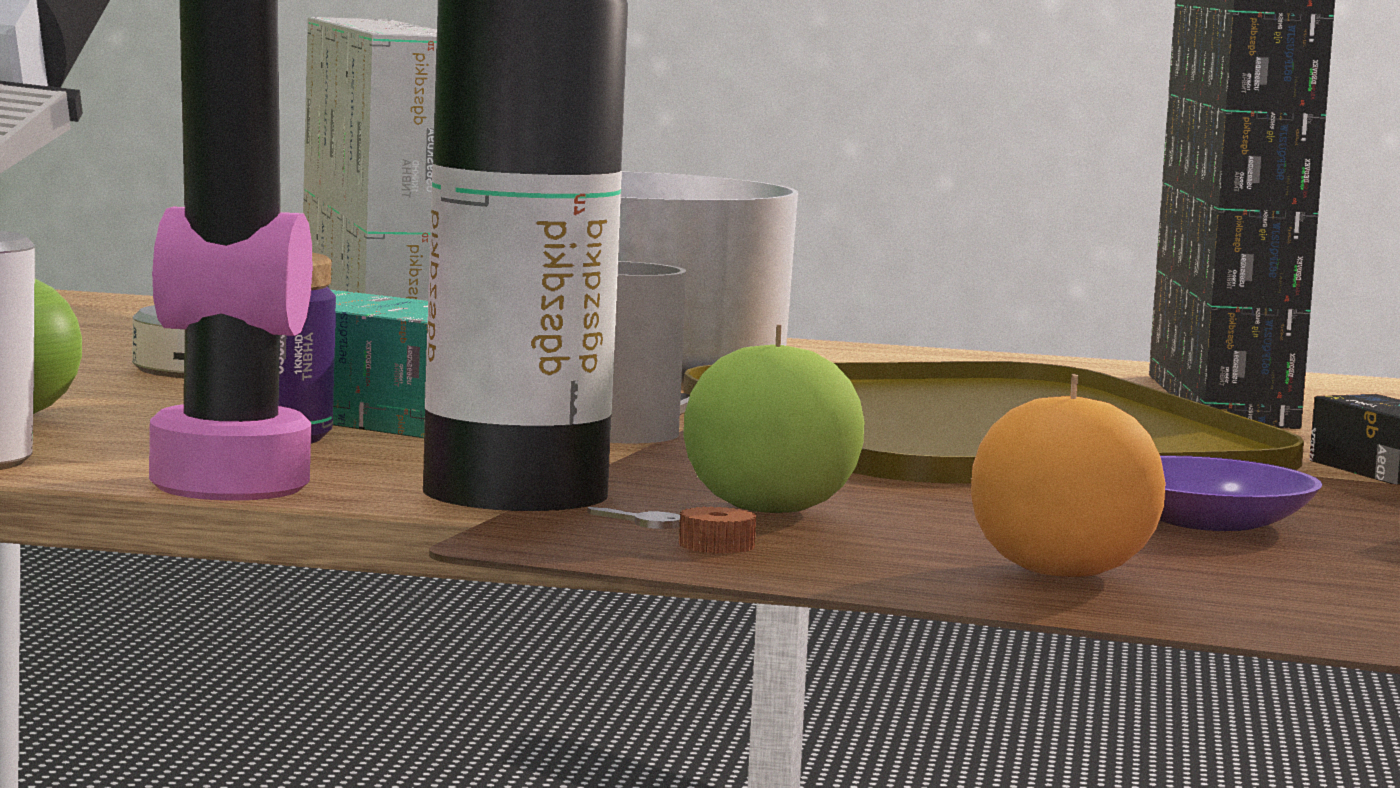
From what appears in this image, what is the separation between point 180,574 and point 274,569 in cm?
15.8

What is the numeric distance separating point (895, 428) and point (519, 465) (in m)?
0.325

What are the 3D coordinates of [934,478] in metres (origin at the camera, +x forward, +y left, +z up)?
(1.424, -0.118, -0.042)

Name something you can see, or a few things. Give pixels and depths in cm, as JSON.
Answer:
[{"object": "gear", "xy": [717, 530], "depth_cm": 123.3}]

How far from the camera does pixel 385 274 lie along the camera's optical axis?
1665mm

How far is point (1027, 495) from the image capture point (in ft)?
3.887

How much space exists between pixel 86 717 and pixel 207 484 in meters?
2.559

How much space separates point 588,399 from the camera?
1314 millimetres

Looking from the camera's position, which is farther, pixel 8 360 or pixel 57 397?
pixel 57 397

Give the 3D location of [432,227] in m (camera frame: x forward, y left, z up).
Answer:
(1.318, 0.124, 0.077)

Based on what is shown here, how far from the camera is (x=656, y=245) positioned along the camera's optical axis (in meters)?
1.686

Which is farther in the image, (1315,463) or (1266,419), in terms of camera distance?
(1266,419)

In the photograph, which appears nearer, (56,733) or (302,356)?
(302,356)

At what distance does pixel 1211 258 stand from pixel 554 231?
521 mm

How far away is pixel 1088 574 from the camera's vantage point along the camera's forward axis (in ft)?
3.962

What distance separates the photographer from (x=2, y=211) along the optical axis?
5364 millimetres

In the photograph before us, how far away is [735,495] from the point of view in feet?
4.292

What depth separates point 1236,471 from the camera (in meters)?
1.396
